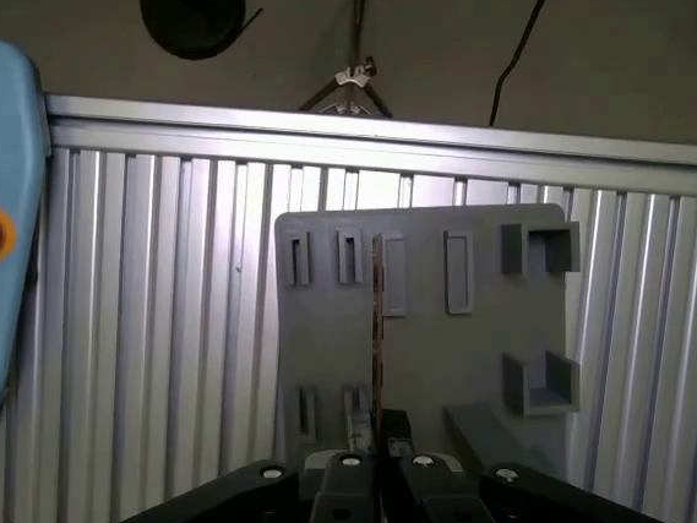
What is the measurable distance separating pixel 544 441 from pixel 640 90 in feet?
3.685

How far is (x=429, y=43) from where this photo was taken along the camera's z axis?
114.0 centimetres

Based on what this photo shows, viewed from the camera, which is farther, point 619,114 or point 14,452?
point 619,114

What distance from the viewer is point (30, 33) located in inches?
44.29

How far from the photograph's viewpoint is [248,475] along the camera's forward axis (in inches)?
4.13

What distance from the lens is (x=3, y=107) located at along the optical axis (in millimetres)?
304

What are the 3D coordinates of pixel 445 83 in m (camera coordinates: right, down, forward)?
(0.225, -0.414, 1.145)

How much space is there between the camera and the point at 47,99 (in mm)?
334

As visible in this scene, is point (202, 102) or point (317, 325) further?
point (202, 102)

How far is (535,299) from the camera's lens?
13.78 inches

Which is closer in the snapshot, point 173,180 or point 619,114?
point 173,180

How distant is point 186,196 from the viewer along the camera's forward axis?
0.345 meters

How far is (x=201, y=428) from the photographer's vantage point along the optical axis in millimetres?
349

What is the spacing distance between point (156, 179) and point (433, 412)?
26.0cm

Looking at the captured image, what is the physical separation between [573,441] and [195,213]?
12.86 inches

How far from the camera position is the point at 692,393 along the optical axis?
36.3cm

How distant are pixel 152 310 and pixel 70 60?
1065 millimetres

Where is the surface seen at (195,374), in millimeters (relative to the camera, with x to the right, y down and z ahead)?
(-111, 82, 346)

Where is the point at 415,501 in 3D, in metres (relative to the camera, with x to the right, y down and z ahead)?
(0.014, 0.049, 0.098)

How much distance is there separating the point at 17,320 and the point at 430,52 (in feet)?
3.468

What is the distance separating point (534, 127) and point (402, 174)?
3.097 ft
